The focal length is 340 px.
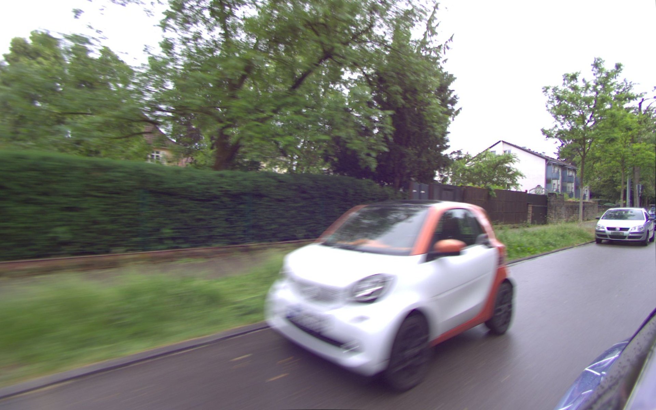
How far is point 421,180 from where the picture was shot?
606 inches

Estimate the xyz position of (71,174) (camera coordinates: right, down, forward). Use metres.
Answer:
(-4.82, -0.50, 6.49)

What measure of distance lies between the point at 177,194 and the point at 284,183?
9.58ft

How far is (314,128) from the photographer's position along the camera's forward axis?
33.8 feet

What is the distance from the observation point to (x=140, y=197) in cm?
735

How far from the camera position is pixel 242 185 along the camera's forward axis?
8746mm

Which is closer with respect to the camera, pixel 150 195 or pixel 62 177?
pixel 62 177

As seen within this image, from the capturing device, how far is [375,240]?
473 cm

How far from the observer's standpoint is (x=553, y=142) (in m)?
18.4

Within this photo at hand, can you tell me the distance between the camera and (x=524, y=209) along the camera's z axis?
20204 mm

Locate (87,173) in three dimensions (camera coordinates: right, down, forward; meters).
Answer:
(-4.65, -0.52, 6.68)

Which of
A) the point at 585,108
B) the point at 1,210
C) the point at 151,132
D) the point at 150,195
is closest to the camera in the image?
the point at 1,210

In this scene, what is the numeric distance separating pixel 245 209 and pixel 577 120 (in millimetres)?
17041

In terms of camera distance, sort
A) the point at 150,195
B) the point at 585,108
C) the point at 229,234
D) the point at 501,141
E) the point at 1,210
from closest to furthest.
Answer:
the point at 1,210
the point at 150,195
the point at 229,234
the point at 585,108
the point at 501,141

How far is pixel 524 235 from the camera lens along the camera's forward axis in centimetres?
1169

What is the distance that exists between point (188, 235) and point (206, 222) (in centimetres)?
51

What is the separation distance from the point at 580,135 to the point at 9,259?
21287 mm

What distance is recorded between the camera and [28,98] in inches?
394

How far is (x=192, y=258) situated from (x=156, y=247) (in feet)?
2.59

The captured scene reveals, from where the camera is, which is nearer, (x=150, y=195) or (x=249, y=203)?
(x=150, y=195)

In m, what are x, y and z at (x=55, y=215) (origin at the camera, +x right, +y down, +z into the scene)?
(-5.02, 0.26, 6.34)

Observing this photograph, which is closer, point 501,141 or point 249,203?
point 249,203

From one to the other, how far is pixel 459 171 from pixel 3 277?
26713 millimetres
